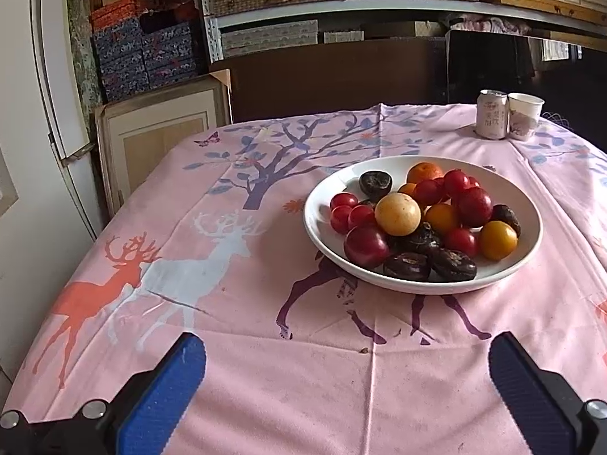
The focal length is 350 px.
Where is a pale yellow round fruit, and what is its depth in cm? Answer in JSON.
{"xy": [396, 213], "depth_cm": 30.6}
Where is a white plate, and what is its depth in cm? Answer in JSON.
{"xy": [504, 192], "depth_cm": 39.9}
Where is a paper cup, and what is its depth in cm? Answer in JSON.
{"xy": [526, 108], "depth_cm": 57.1}
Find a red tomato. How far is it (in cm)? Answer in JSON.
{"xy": [337, 200], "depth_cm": 39.0}
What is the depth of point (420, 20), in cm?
127.9
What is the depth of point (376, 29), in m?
1.300
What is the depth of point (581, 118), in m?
1.258
